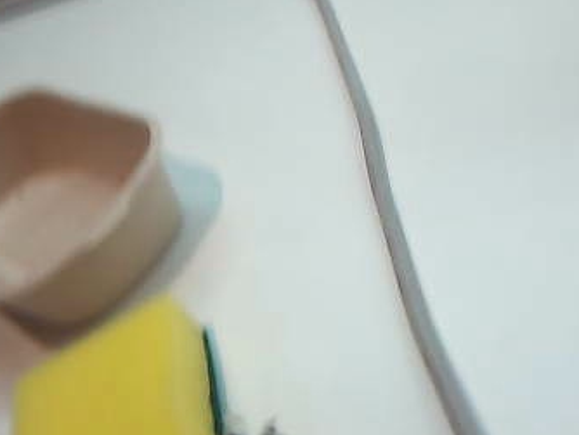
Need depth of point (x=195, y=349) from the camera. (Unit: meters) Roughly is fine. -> 0.28
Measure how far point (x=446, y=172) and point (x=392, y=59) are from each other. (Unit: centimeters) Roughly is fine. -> 9
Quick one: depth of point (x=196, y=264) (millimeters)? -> 357
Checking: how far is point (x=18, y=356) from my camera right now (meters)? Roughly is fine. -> 0.38
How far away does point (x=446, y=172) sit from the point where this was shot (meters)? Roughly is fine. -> 0.31
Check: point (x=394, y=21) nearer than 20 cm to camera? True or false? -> false
